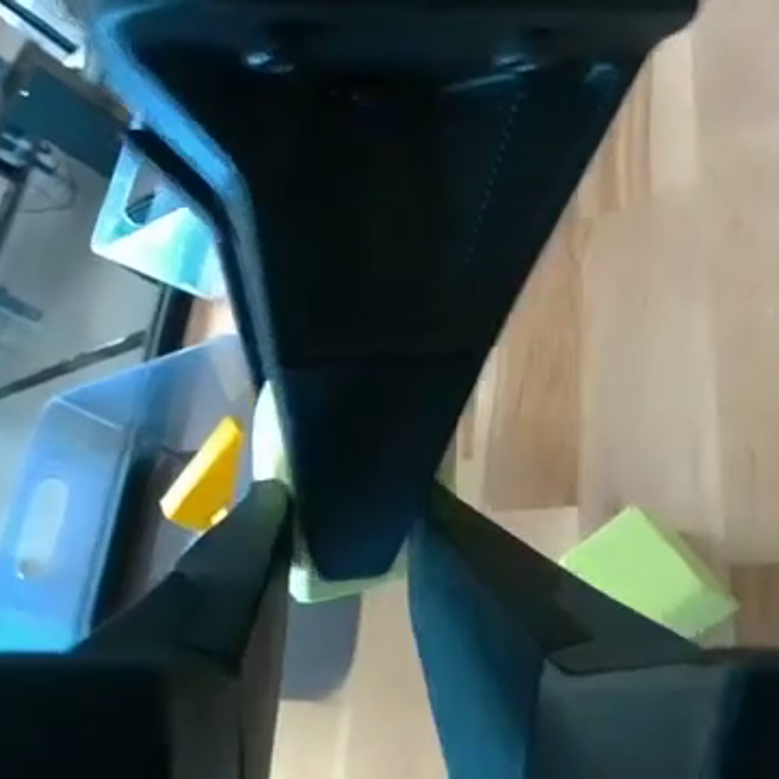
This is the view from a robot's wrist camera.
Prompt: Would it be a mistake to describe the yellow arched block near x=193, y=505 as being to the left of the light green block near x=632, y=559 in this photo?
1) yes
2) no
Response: 2

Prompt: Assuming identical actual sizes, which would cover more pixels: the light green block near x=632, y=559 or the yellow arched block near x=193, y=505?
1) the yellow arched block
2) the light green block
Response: 2

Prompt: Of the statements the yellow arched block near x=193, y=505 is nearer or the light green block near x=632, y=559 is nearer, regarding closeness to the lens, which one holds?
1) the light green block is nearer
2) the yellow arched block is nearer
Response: 1

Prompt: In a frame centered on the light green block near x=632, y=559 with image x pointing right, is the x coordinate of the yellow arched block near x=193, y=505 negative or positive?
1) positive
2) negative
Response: 2

